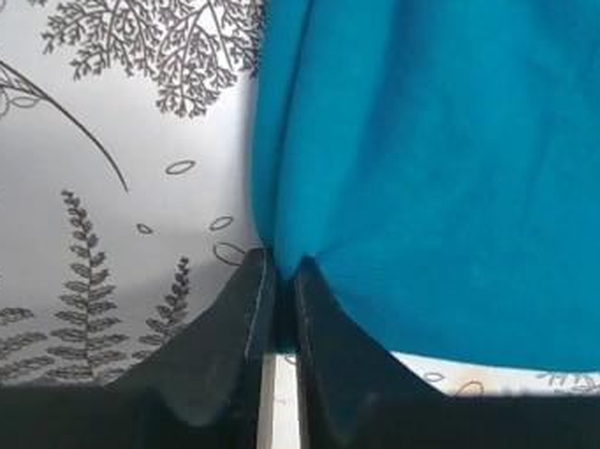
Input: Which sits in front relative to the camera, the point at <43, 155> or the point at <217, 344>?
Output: The point at <217, 344>.
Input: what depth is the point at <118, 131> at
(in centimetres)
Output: About 13.0 cm.
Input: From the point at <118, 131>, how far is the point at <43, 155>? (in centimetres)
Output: About 1.5 cm.
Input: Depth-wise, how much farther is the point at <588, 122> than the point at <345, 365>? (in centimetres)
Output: About 6.8 cm.
